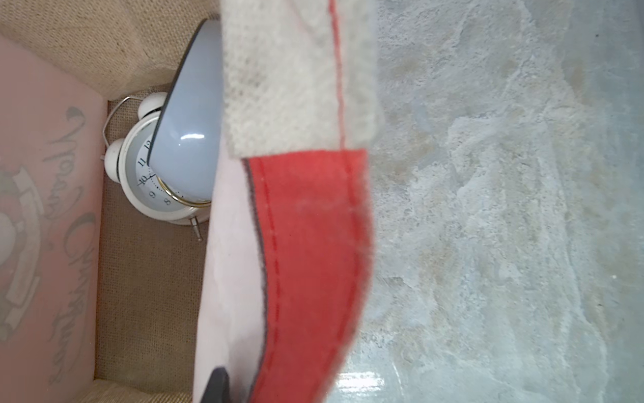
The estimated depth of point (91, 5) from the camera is one hundred fifty-two millimetres.
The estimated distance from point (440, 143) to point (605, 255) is one hundred forty-four millimetres.
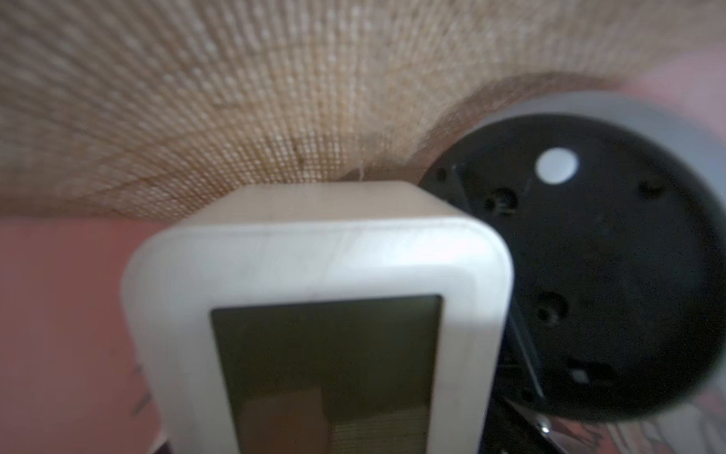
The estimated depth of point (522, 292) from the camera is eighty-two millimetres.
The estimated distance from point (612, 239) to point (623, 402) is thirty-eight millimetres.
